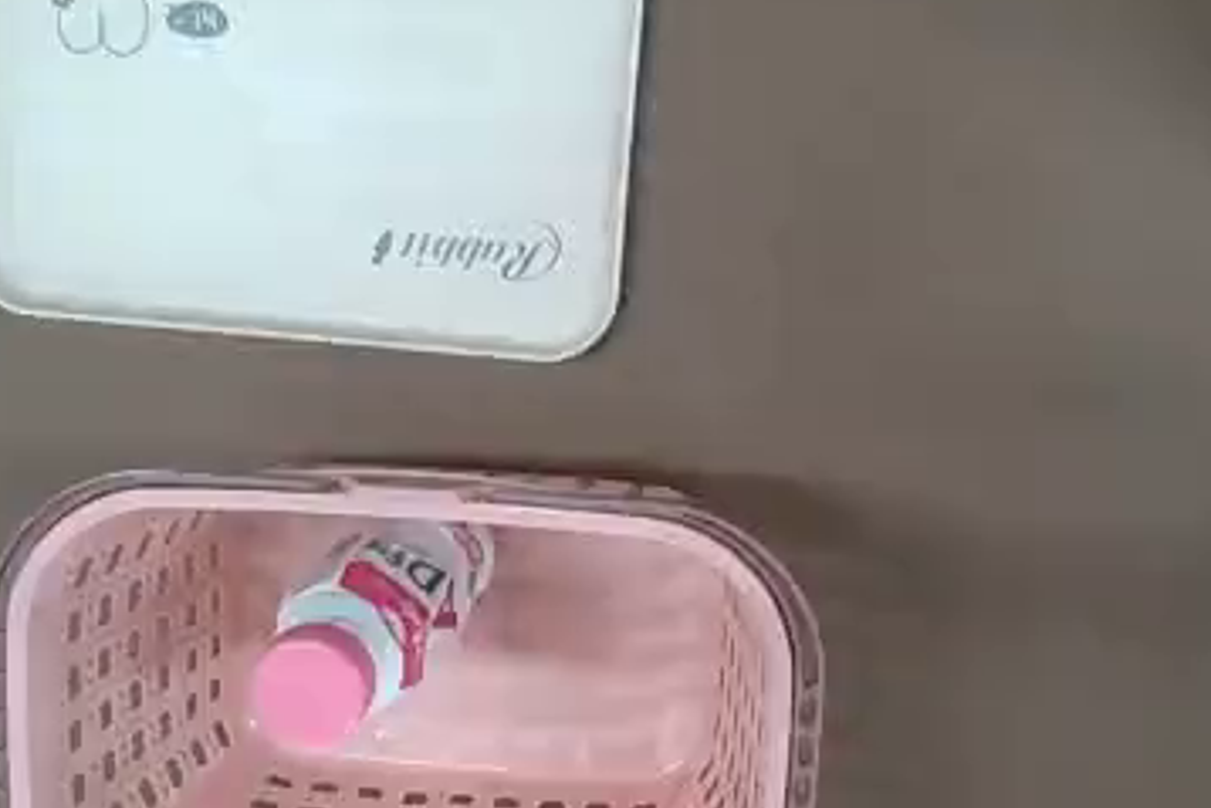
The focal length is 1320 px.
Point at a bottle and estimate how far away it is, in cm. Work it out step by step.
Position in the image: (397, 589)
Edges: (318, 578), (418, 678)
Apparent span = √((418 - 318)² + (678 - 578)²) = 141 px
True span ≈ 5.1 cm
Depth = focal length × true span / apparent span = 1320 × 5.1 / 141 = 47.7 cm
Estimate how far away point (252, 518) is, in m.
0.622
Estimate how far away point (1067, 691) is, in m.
0.637
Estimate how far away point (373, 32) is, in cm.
59.3
